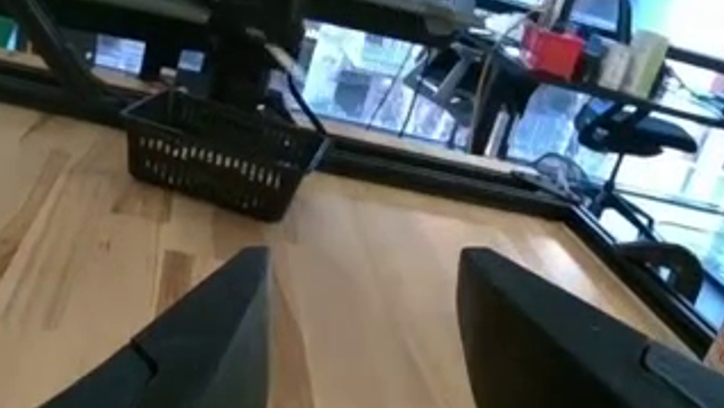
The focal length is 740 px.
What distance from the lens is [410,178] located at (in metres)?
0.762

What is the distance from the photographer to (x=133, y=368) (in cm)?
6.9

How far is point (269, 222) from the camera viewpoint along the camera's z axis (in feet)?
1.902

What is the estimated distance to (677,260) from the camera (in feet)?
2.281

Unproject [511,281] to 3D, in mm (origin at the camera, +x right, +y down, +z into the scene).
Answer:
(18, 9, 94)

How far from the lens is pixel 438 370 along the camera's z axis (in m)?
0.459

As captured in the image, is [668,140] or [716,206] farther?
[716,206]

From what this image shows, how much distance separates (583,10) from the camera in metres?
3.730

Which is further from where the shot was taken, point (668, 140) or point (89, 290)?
point (668, 140)

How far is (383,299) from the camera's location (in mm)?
521

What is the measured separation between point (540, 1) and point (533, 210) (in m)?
3.171

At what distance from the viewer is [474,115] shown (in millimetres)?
2963

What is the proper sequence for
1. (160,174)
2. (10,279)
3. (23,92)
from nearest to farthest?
(10,279)
(160,174)
(23,92)

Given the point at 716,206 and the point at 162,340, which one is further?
the point at 716,206

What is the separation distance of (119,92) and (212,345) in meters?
0.675

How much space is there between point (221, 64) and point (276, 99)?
6.4 cm

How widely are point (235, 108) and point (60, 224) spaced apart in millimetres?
231

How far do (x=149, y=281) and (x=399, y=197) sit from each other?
32.7 centimetres

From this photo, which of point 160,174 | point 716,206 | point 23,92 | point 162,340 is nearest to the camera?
point 162,340

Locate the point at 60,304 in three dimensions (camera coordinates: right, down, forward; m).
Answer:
(-0.167, 0.055, 0.400)

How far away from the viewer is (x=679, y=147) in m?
3.285

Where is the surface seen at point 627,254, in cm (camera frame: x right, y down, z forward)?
(24.3, 4.5, 70.4)

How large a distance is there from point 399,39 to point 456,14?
10.2cm
